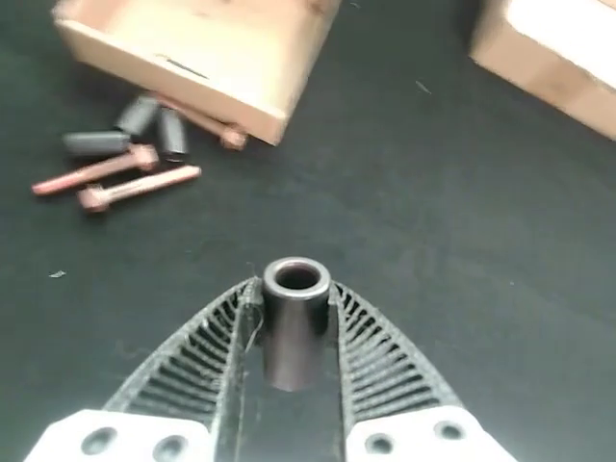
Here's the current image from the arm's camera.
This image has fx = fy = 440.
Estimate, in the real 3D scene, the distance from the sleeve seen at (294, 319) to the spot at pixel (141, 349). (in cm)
20.1 centimetres.

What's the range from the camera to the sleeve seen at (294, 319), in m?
0.121 metres.

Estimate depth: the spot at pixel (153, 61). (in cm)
30.6 centimetres.

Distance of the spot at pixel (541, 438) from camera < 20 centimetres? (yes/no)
No.

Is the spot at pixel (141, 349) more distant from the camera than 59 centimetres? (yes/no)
No.

